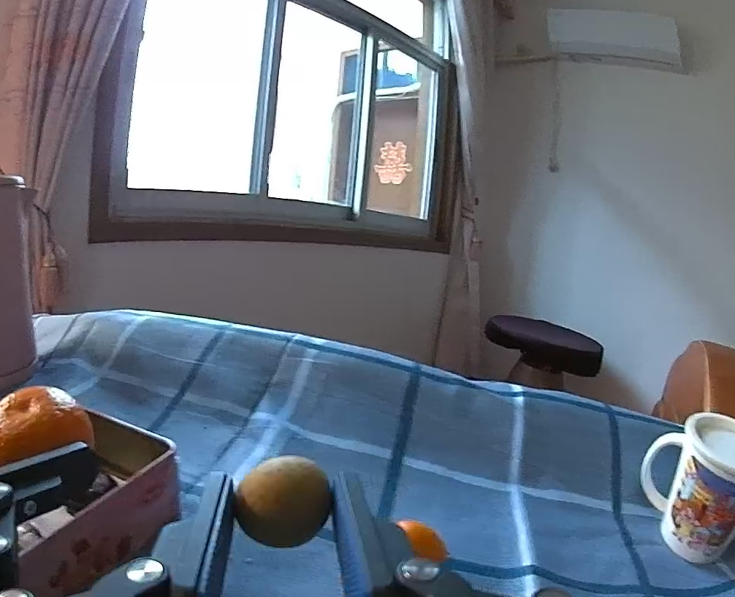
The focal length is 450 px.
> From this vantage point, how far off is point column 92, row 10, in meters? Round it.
0.80 meters
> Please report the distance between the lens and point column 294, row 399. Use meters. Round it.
0.40 meters
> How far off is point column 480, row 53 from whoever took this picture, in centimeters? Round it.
219 centimeters
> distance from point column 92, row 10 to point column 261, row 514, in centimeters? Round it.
124 centimeters
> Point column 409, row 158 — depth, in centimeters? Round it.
235 centimeters
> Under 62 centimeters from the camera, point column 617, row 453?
yes
